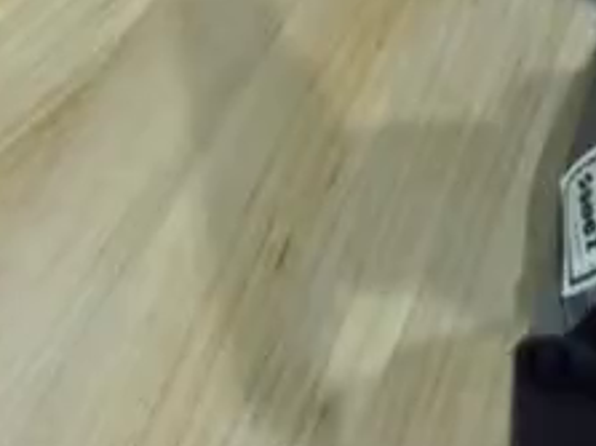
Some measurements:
**Judging from the image, how far is the white label near (591, 217) from the spot at pixel (316, 28)?
Options: 12.3 inches | 6.0 inches**
6.0 inches

**Is the white label near (591, 217) set back farther from the camera than the spot at pixel (501, 73)?
Options: Yes | No**
No

**What's the spatial distance between the spot at pixel (474, 60) and the spot at pixel (501, 73), in inches?**
0.4 inches.

**does the spot at pixel (474, 60) sit further than 6 inches away from the lens
Options: No | Yes**
Yes

**Now determine: the spot at pixel (316, 28) or the spot at pixel (581, 417), which is farther from the camera?
Options: the spot at pixel (581, 417) | the spot at pixel (316, 28)**
the spot at pixel (316, 28)

**What's the camera's distance to the spot at pixel (33, 201)?
Options: 24.9 inches | 11.8 inches | 52.3 inches | 5.6 inches**
11.8 inches

**Distance of the spot at pixel (92, 196) from the lens?
Options: 3.3 inches | 11.8 inches | 1.7 inches | 6.2 inches**
11.8 inches

**what depth is the spot at pixel (378, 252) at
Options: 20.2 inches | 11.0 inches**
11.0 inches

